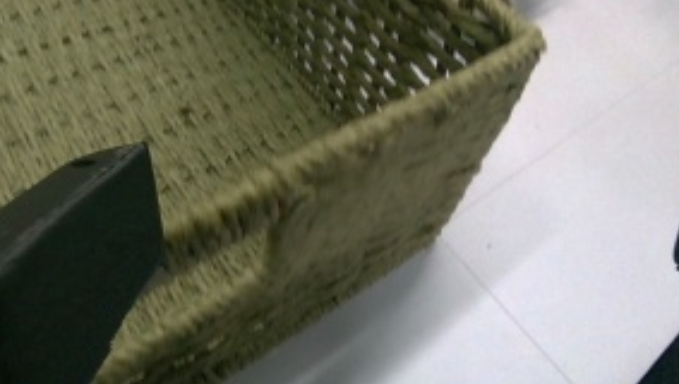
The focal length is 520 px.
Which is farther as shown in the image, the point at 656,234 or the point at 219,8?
the point at 219,8

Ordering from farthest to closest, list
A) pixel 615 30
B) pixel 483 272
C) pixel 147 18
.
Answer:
1. pixel 615 30
2. pixel 147 18
3. pixel 483 272

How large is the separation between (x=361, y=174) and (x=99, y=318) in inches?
2.75

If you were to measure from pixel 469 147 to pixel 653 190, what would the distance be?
0.17m

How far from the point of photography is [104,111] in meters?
0.25

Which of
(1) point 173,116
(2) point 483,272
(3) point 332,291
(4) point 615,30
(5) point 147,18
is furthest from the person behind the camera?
(4) point 615,30

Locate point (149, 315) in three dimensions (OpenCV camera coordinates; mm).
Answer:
(-70, 46, 198)

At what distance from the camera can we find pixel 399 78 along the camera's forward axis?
20.1 cm

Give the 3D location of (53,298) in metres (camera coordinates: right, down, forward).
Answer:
(-0.035, 0.013, 0.066)

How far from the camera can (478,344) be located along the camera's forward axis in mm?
212

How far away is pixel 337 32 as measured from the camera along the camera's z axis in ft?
0.74

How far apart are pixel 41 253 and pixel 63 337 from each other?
0.039ft

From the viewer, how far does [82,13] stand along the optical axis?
0.28 m

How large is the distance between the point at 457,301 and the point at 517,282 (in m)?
0.03

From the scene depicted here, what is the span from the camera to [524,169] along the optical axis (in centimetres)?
27.0

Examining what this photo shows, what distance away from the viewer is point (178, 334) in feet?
0.46

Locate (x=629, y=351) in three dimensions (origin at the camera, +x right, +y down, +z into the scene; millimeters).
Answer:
(130, 71, 219)

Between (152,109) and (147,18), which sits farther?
(147,18)

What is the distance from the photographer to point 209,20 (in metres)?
0.29

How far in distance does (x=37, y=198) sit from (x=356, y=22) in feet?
0.52

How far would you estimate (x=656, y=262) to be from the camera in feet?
0.82

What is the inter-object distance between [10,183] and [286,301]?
127mm

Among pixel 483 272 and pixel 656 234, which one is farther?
pixel 656 234
